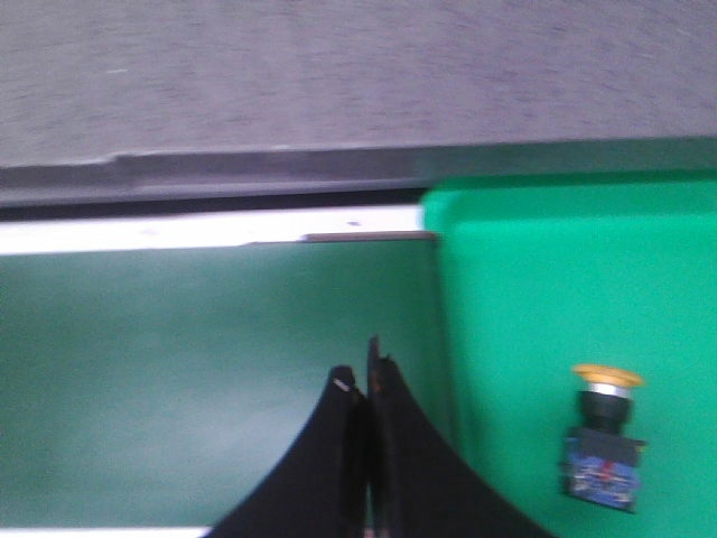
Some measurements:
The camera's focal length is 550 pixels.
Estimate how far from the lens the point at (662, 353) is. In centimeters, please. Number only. 35.8
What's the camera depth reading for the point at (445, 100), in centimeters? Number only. 32.0
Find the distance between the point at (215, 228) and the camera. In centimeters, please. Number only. 34.7
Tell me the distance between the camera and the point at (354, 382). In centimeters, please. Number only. 10.2
